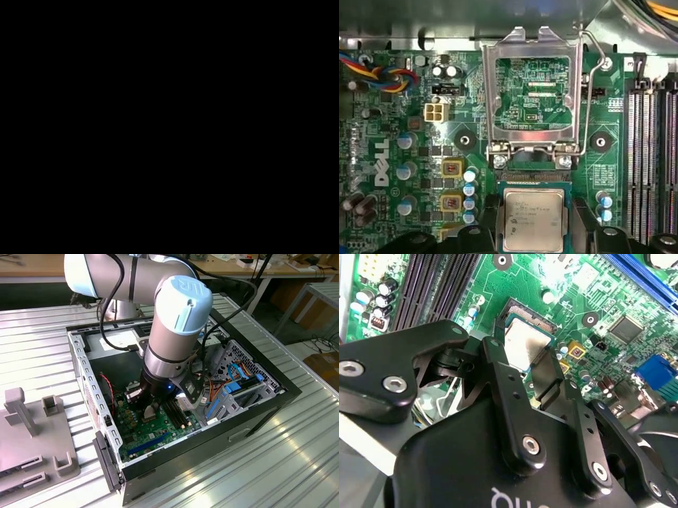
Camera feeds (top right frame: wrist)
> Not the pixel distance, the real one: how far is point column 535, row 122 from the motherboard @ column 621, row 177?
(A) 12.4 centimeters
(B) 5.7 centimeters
(B)
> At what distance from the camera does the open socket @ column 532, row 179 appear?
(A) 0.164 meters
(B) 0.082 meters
(A)
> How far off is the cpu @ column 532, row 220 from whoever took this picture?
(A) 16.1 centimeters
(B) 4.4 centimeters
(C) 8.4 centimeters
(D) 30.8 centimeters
(A)
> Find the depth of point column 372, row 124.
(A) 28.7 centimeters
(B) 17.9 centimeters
(B)
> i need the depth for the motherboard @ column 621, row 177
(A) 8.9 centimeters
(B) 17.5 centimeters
(B)
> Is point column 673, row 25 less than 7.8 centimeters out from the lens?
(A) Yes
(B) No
(B)
